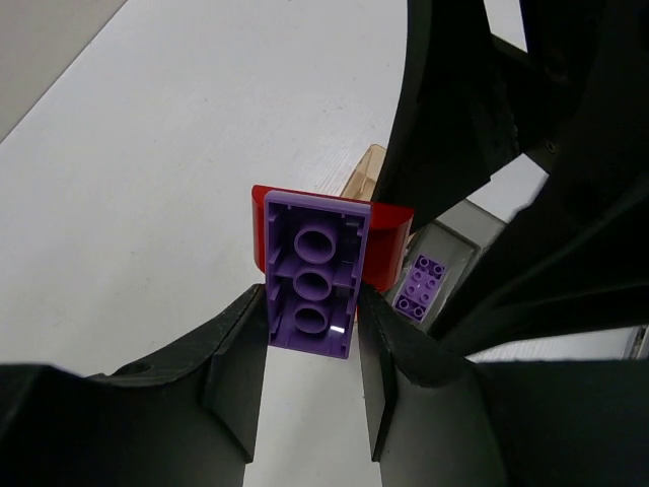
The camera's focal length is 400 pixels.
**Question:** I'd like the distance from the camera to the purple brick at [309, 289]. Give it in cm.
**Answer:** 13.5 centimetres

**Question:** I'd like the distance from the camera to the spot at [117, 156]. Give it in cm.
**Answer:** 43.4 centimetres

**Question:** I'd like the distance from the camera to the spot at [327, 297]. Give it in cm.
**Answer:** 14.0 centimetres

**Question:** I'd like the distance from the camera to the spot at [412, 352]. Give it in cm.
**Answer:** 8.2 centimetres

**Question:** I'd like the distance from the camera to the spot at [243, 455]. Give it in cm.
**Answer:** 10.1 centimetres

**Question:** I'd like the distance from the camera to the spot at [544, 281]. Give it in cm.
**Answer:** 10.8 centimetres

